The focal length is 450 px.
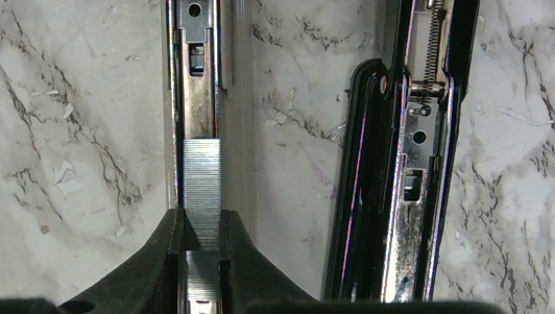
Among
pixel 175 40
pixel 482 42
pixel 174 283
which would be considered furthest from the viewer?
pixel 482 42

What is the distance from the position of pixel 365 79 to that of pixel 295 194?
0.168 ft

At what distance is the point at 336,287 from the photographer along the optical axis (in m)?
0.179

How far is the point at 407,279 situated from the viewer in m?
0.157

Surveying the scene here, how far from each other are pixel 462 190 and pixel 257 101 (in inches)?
3.33

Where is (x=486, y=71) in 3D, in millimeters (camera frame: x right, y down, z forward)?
(74, -31, 172)

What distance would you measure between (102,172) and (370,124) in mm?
108

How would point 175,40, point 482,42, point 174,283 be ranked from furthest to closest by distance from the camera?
point 482,42 > point 175,40 > point 174,283

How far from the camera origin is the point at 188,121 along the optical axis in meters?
0.147

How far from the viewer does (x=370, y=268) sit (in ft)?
0.531

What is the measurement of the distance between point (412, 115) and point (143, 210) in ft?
0.362

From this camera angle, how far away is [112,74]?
17.4 cm

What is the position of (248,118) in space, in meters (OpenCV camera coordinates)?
(-0.011, -0.015, 0.173)

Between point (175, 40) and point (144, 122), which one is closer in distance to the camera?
point (175, 40)

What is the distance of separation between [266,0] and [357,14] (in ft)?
0.109

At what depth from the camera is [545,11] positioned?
168 mm

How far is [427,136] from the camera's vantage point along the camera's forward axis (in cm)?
14.9

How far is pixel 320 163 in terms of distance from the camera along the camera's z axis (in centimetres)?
17.9

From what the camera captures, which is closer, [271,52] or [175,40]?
[175,40]

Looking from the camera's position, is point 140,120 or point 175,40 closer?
point 175,40

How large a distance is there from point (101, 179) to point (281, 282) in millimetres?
122

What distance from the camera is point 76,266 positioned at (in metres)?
0.190

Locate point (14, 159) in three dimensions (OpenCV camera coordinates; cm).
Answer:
(-11.3, 0.1, 18.2)
